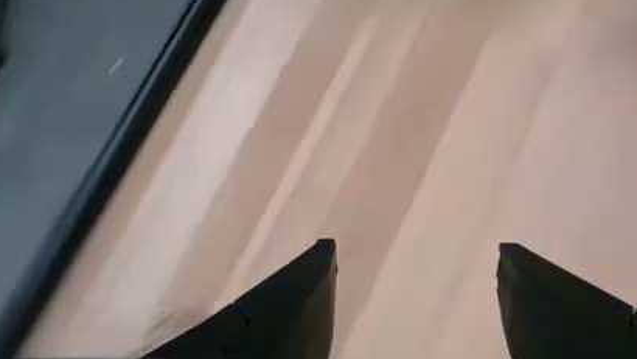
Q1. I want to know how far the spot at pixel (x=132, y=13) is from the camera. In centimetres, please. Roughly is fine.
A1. 211 cm

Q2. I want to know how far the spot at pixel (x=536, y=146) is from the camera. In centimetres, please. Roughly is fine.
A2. 27 cm

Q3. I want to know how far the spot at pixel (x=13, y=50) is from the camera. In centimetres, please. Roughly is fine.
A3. 246 cm

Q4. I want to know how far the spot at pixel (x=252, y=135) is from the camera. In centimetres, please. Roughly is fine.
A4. 37 cm

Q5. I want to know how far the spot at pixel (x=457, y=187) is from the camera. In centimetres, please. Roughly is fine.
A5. 28 cm

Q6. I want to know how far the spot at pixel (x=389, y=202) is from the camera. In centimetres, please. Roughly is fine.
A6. 30 cm

